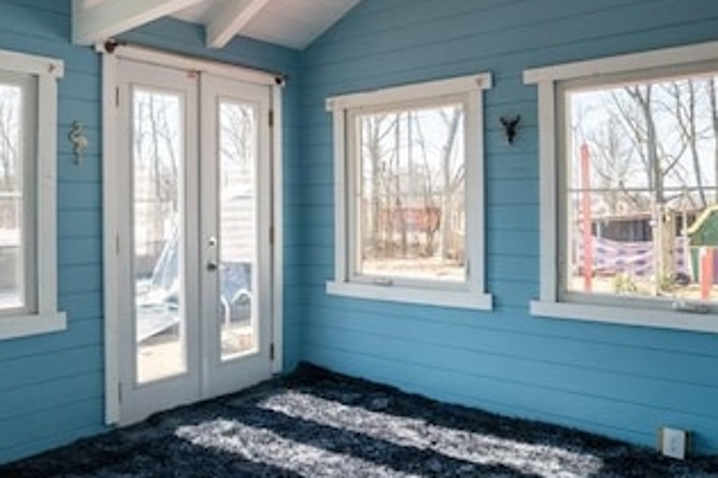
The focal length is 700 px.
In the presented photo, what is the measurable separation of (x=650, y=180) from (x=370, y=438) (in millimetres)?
1911

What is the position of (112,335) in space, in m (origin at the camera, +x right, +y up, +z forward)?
(-1.35, -0.53, 3.68)

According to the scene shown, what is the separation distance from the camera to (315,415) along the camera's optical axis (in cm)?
411

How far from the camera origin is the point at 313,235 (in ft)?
16.4

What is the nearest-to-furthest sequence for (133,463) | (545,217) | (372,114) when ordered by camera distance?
(133,463) → (545,217) → (372,114)

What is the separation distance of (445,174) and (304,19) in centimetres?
139

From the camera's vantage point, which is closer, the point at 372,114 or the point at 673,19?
the point at 673,19

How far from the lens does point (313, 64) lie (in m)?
4.89

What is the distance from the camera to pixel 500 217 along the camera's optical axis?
4.17m

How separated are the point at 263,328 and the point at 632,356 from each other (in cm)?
219

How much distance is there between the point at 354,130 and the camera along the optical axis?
479 cm

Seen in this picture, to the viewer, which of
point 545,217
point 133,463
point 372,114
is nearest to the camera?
point 133,463

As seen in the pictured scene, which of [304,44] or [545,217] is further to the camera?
[304,44]

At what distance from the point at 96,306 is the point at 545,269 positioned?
243 cm

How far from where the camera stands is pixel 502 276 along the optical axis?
4.18 metres

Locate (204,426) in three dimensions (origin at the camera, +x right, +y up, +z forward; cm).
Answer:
(-87, -103, 383)

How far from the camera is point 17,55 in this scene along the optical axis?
10.3 ft

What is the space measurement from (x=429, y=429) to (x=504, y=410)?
1.62 feet

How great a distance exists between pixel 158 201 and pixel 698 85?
9.34ft

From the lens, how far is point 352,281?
4.80m

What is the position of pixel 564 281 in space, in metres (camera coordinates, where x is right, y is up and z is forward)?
(1.06, -0.21, 4.02)

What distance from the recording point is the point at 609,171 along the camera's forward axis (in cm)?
387

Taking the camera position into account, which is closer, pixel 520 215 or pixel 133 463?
pixel 133 463
